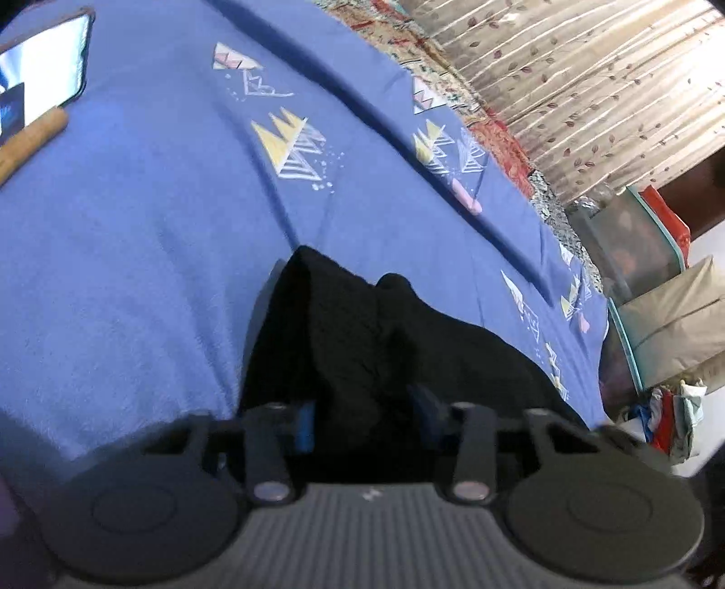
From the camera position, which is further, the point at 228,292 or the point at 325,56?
the point at 325,56

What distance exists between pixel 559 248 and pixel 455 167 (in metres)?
0.41

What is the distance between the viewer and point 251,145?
252 millimetres

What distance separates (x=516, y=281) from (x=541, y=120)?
1044 mm

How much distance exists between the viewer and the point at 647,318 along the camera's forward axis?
83.8 centimetres

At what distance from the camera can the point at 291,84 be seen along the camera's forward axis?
342 millimetres

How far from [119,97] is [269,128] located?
0.486ft

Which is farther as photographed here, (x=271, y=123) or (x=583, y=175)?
(x=583, y=175)

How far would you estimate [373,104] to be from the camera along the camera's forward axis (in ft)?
1.50

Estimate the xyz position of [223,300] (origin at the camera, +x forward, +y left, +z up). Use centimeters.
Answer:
(18.2, 8.5, 0.1)

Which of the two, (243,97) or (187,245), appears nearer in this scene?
(187,245)

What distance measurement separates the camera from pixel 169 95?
0.683ft

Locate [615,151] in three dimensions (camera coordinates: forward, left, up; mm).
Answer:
(1150, -1145, 712)

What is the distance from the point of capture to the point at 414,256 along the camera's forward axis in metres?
0.36

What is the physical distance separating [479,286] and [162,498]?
0.46 metres

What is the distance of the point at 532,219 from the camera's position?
0.69 meters

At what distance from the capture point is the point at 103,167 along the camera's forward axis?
150 millimetres
